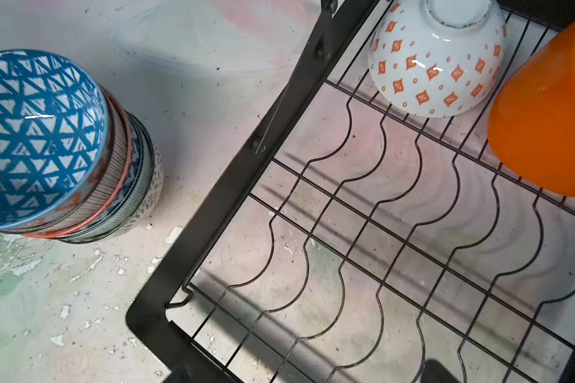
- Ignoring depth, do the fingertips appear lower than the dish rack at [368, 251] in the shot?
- yep
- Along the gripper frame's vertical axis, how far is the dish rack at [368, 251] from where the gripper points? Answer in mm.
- 56 millimetres down
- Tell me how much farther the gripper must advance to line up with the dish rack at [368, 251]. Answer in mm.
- 152 millimetres
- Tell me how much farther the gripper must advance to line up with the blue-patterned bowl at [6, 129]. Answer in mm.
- 157 millimetres
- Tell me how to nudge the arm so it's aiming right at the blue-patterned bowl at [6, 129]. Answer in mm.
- 218 millimetres to the left, 43 millimetres up
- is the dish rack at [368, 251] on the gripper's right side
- yep
